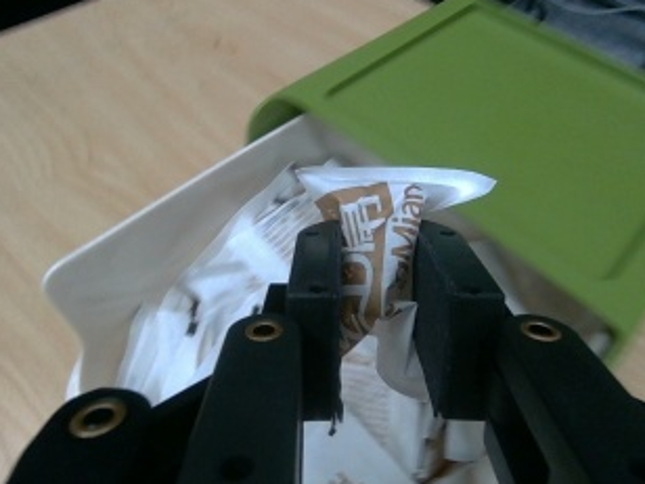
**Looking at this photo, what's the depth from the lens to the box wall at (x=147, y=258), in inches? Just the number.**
6.7

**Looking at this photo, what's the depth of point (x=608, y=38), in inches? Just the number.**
61.7

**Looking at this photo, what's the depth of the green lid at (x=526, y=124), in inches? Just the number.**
6.7

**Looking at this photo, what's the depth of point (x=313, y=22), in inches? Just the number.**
17.3

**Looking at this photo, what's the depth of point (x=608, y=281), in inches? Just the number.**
5.0

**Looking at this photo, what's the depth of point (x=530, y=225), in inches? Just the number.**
5.5

